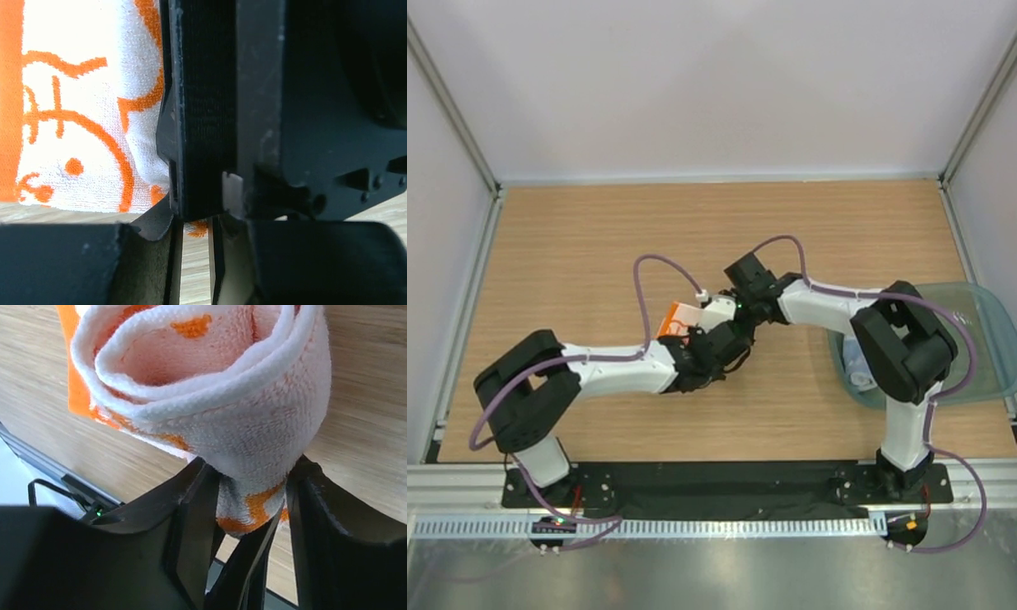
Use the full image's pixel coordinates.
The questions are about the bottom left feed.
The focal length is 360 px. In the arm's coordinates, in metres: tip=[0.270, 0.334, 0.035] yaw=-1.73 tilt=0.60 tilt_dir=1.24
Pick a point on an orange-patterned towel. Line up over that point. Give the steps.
Orange-patterned towel: at (212, 376)
Going straight down, the gripper lands at: (276, 427)
Error right in the image ≈ 0.007 m, ignoring height (the point only appears left of the landing spot because of the viewpoint)
Error up in the image ≈ 0.063 m
Image right, in the arm's axes = (cos(yaw), sin(yaw)) = (cos(-1.73), sin(-1.73)) = (-0.159, -0.987)
Image up, in the arm's axes = (-sin(yaw), cos(yaw)) = (0.987, -0.159)
Move = error right × image right + error up × image up = 0.007 × (-0.159, -0.987) + 0.063 × (0.987, -0.159) = (0.061, -0.017) m
Goal = tip + move = (0.270, 0.334) + (0.061, -0.017) = (0.331, 0.317) m
Length of the move = √(0.061² + (-0.017)²) = 0.063 m
Lined up to begin with (within 0.02 m)? 0.063 ≥ 0.02, so no
